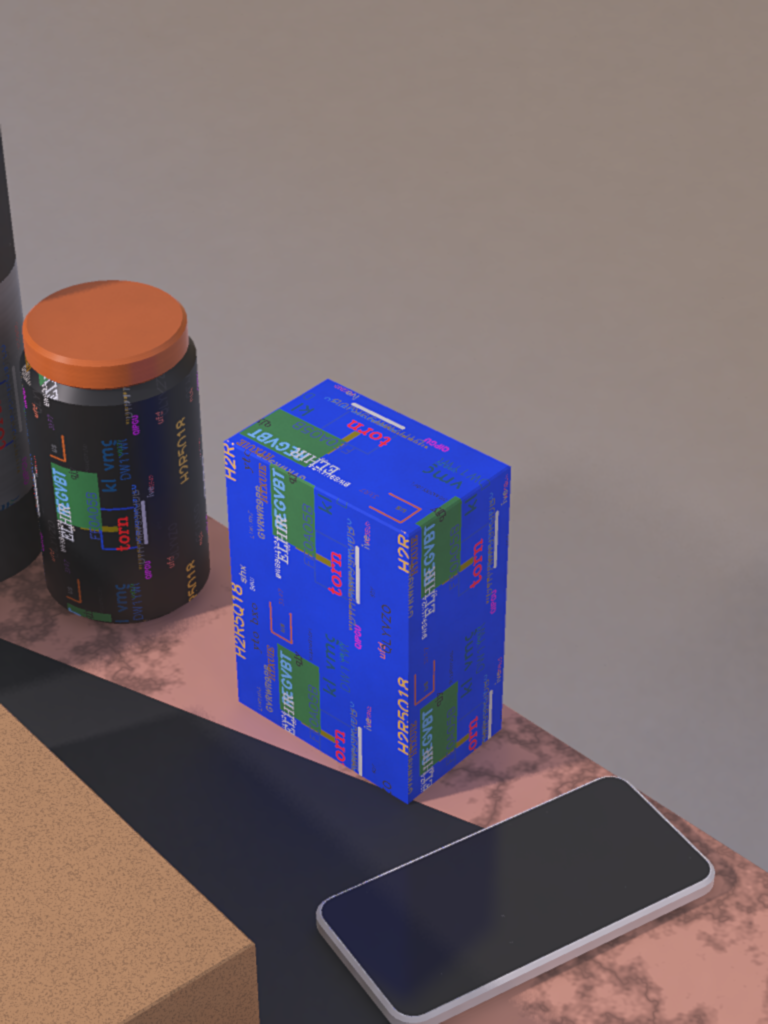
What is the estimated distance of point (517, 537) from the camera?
2.533 metres

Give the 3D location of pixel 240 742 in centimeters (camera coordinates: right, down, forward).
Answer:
(-6.3, 10.1, 95.1)

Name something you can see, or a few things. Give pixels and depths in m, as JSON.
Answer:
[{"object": "phone", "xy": [512, 901], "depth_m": 0.863}]

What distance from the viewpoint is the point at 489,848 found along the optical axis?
0.887 meters

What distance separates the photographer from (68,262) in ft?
10.036

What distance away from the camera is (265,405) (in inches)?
108.71

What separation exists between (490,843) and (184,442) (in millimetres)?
229

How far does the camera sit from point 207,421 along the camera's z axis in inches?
107.57

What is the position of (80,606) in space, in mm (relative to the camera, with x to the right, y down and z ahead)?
(-141, 44, 1010)

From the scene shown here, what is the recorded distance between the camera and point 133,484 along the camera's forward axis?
3.169 ft

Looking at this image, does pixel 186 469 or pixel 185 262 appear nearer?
pixel 186 469

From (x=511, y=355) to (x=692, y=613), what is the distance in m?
0.569

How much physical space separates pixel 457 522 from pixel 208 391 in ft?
6.406

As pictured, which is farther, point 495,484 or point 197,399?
point 197,399

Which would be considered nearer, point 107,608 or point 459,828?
point 459,828

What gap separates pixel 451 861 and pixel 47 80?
2.851 m

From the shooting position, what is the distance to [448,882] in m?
0.871

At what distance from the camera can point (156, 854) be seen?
0.774 m
